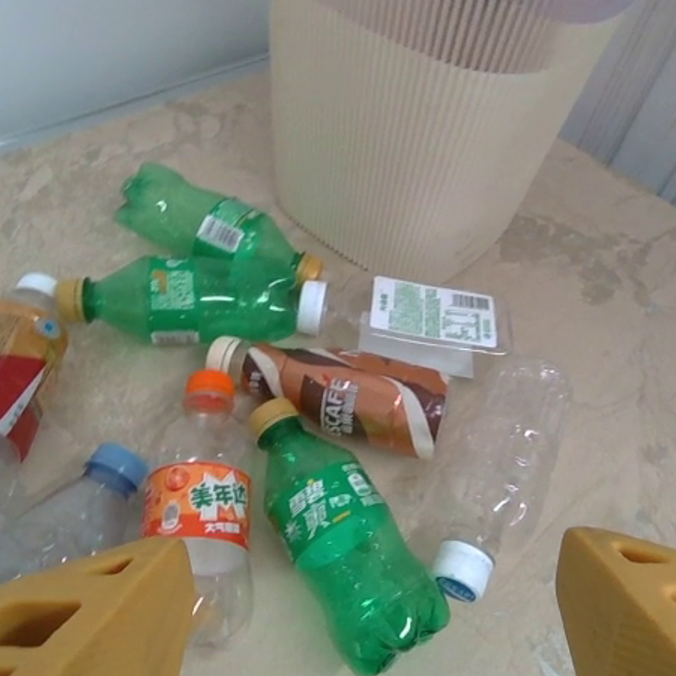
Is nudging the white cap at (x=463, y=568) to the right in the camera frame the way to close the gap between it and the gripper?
no
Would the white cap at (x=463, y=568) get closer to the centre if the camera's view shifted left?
no
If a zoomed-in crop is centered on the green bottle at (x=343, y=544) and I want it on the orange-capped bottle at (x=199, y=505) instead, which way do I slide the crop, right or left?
left
